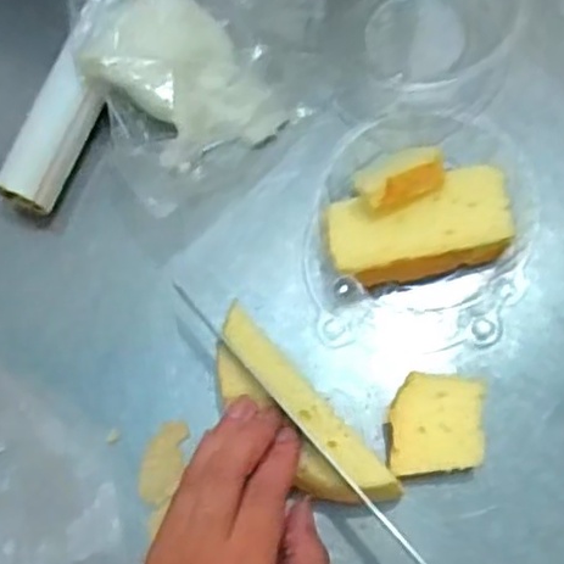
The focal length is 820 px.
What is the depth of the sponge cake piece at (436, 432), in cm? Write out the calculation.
Opposite edges: (436, 374), (436, 474)
Real span ≈ 5.1 cm
Apparent span = 474 − 374 = 100 px
Depth = focal length × real span / apparent span = 820 × 5.1 / 100 = 41.8 cm
